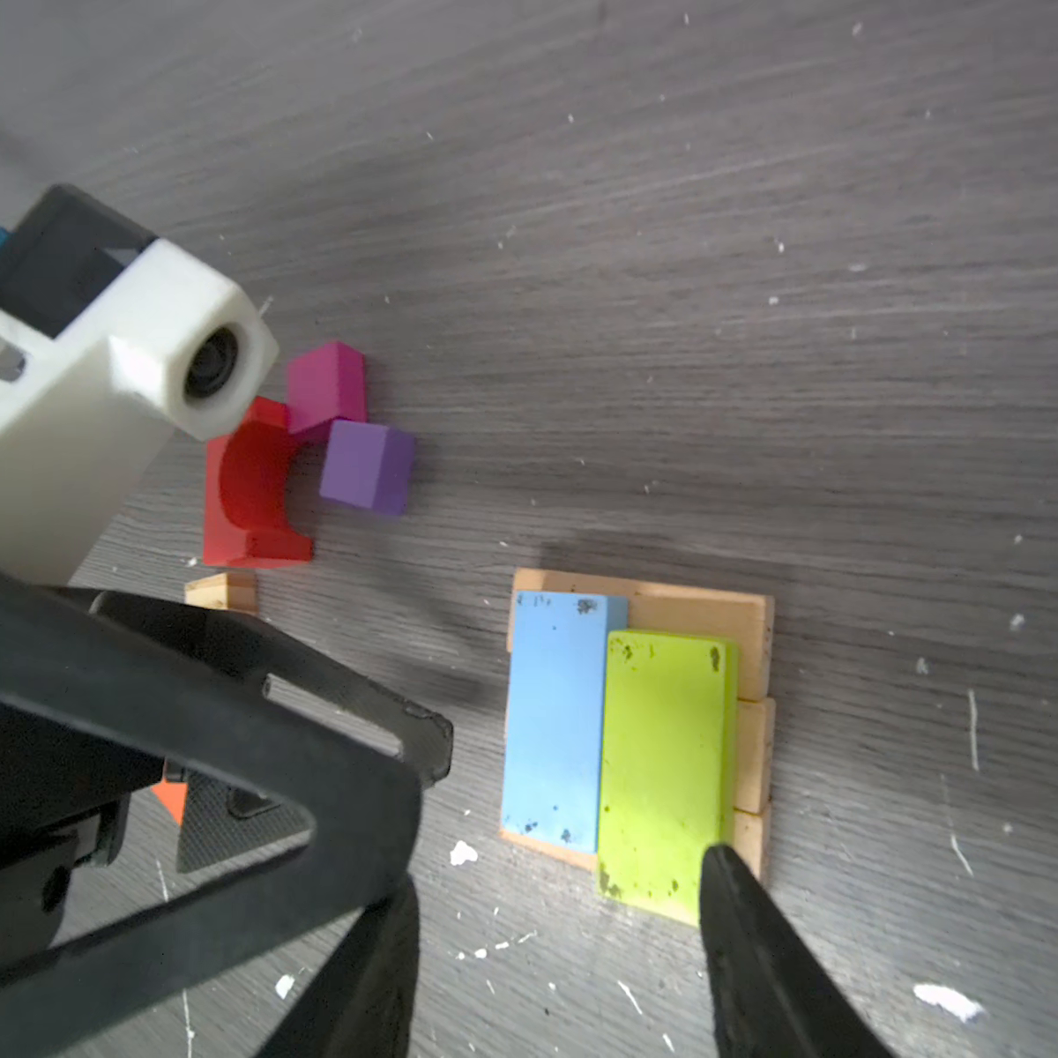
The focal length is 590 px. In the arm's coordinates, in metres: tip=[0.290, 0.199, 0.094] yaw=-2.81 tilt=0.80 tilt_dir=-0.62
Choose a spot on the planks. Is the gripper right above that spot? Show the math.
Planks: at (704, 614)
Where the gripper would land: (675, 791)
Error right in the picture ≈ 0.005 m
Error up in the picture ≈ 0.039 m
Picture right, in the arm's axes = (cos(yaw), sin(yaw)) = (cos(-2.81), sin(-2.81)) = (-0.946, -0.326)
Picture up, in the arm's axes = (-sin(yaw), cos(yaw)) = (0.326, -0.946)
Move = error right × picture right + error up × picture up = 0.005 × (-0.946, -0.326) + 0.039 × (0.326, -0.946) = (0.008, -0.039) m
Target = tip + move = (0.290, 0.199) + (0.008, -0.039) = (0.298, 0.160) m
Distance to move = √(0.008² + (-0.039)²) = 0.040 m
Lined up (within 0.02 m)? 0.040 ≥ 0.02, so no
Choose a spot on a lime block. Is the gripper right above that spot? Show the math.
Lime block: at (662, 770)
Where the gripper would land: (675, 791)
Error right in the picture ≈ -0.003 m
Error up in the picture ≈ 0.004 m
Picture right, in the arm's axes = (cos(yaw), sin(yaw)) = (cos(-2.81), sin(-2.81)) = (-0.946, -0.326)
Picture up, in the arm's axes = (-sin(yaw), cos(yaw)) = (0.326, -0.946)
Move = error right × picture right + error up × picture up = -0.003 × (-0.946, -0.326) + 0.004 × (0.326, -0.946) = (0.004, -0.003) m
Target = tip + move = (0.290, 0.199) + (0.004, -0.003) = (0.294, 0.196) m
Distance to move = √(0.004² + (-0.003)²) = 0.005 m
Lined up (within 0.02 m)? 0.005 < 0.02, so yes
